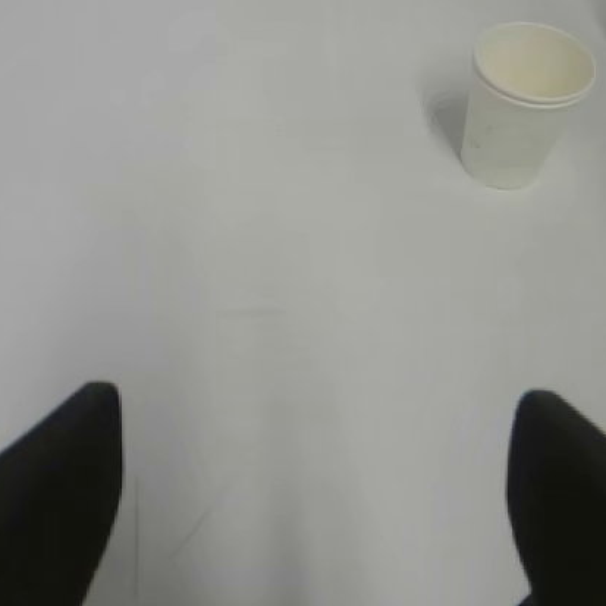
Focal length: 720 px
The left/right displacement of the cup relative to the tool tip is 136 mm to the right.
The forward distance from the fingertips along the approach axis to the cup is 360 mm.
